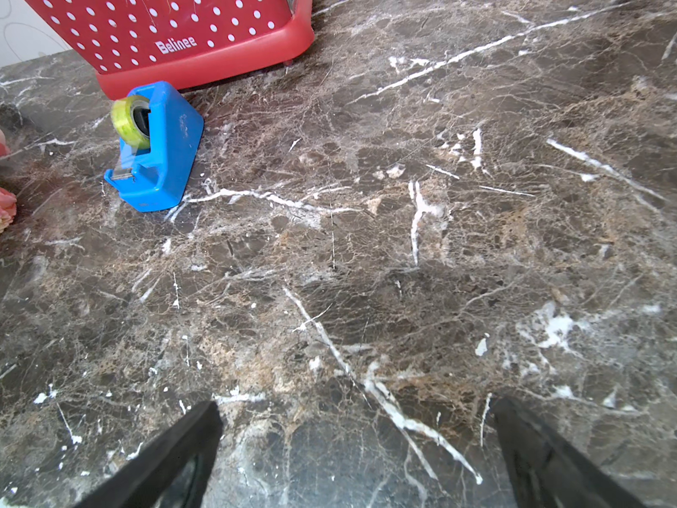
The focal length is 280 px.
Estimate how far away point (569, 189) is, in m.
0.21
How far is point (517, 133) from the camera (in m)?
0.24
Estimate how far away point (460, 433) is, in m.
0.17
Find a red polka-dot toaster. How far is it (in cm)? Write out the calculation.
Position in the image: (181, 35)
Opposite edges: (74, 49), (306, 49)
Size in pixels = 306 - 74 = 232 px
Physical size: about 25.5 cm
Distance = focal length * physical size / size in pixels = 280 * 25.5 / 232 = 30.8 cm
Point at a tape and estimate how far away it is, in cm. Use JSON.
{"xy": [159, 145], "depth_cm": 27.3}
